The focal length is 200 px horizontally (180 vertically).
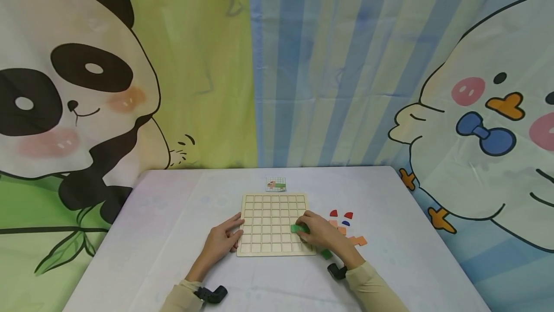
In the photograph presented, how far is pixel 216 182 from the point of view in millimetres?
744

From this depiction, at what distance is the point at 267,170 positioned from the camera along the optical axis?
82.4 cm

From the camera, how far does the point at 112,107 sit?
0.527 metres

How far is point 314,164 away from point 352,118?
9.90 inches

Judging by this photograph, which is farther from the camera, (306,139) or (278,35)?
(306,139)

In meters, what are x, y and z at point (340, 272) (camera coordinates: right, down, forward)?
(0.151, 0.315, 0.496)

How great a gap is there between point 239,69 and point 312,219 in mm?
485

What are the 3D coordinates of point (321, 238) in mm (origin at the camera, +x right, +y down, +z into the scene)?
(108, 235, 521)

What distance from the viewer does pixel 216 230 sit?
548mm

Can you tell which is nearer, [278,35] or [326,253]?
[278,35]

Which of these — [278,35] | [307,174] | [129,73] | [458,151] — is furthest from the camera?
[307,174]

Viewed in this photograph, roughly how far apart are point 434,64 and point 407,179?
0.457m

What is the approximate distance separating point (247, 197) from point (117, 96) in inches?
19.06

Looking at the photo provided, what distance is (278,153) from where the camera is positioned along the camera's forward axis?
752 millimetres

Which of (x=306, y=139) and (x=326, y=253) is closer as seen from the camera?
(x=326, y=253)

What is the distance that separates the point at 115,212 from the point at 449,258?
1.000m

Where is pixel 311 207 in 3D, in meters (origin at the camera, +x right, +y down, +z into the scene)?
(0.109, 0.189, 0.682)

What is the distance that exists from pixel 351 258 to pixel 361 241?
14.4 cm

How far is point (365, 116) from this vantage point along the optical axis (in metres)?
0.693

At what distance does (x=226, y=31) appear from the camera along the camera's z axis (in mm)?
461

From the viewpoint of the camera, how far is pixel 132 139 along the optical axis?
0.633 metres

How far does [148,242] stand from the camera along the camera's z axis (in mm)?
574

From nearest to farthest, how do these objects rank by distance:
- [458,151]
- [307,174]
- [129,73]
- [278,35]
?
1. [278,35]
2. [129,73]
3. [458,151]
4. [307,174]
